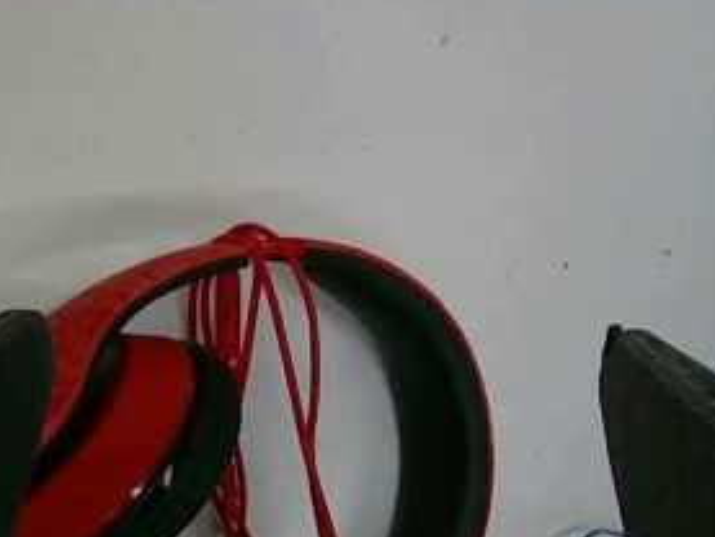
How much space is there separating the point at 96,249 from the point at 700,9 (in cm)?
36.9

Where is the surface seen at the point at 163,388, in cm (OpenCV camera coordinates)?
(-5.2, 3.2, 27.3)

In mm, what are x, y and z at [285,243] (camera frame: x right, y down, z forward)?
(-24, -8, 334)

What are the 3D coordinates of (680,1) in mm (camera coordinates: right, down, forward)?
(173, -144, 537)

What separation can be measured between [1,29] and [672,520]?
28.4 cm

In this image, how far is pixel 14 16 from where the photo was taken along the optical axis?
334 millimetres

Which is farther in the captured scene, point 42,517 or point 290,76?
point 290,76

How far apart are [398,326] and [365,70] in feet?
0.365

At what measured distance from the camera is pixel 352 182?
0.405 m

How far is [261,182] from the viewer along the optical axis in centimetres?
38.2

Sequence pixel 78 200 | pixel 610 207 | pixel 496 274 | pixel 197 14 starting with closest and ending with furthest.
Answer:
pixel 78 200 → pixel 197 14 → pixel 496 274 → pixel 610 207

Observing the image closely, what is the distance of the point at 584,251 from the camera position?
0.478 metres

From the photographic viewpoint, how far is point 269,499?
37.2cm

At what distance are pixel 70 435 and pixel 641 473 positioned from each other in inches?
6.68

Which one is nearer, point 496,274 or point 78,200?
point 78,200

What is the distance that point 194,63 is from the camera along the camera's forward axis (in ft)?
1.215

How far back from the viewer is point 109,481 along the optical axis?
25.6 cm

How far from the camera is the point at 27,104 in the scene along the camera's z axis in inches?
13.14

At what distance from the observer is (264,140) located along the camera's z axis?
38.4cm

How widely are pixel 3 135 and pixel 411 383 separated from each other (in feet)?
0.570

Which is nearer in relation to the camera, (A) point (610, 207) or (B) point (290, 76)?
(B) point (290, 76)

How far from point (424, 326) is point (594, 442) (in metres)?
0.146

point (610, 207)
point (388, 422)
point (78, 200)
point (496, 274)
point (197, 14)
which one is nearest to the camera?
point (78, 200)
